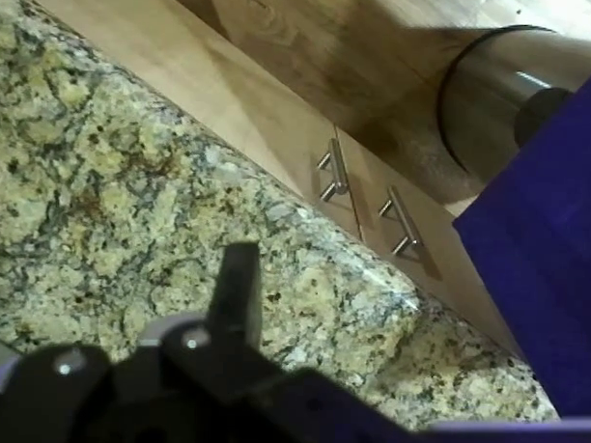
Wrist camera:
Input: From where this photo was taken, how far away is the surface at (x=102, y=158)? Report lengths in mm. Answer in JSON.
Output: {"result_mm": 463}
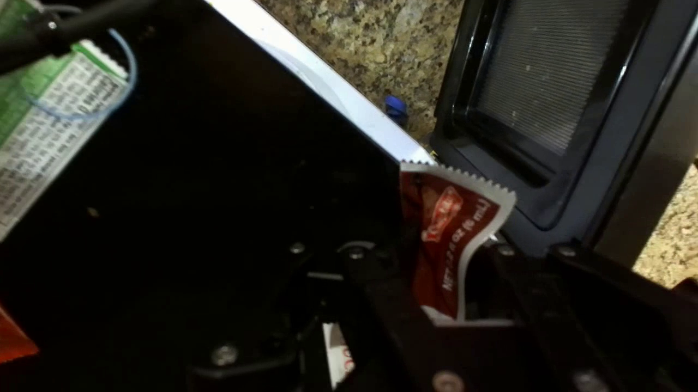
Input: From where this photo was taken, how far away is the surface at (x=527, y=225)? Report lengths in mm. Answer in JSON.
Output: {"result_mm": 236}
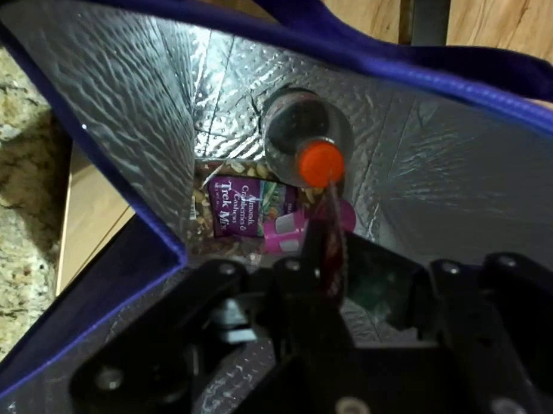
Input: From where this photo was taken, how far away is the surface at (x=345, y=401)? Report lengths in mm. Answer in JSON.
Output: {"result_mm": 71}
